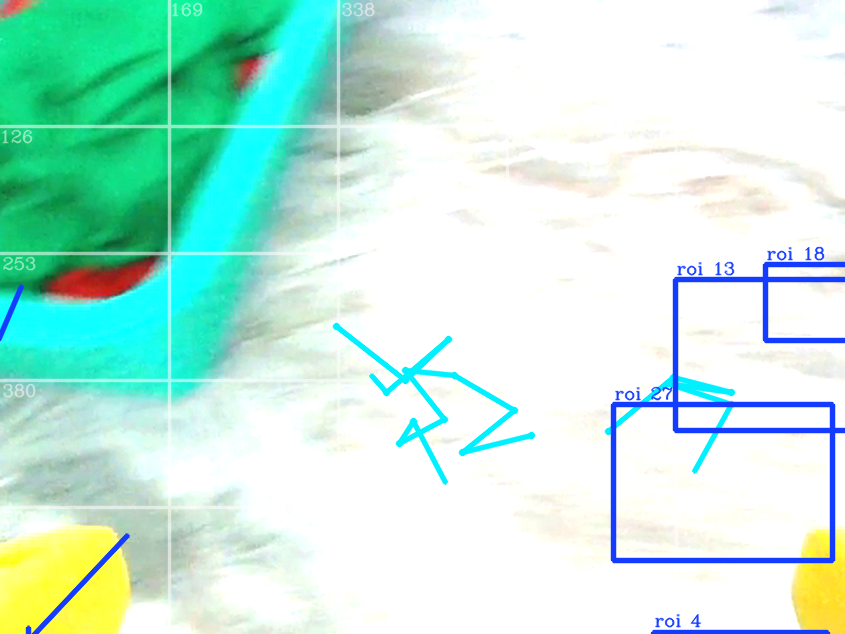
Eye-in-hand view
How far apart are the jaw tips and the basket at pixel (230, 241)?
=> 16.3 centimeters
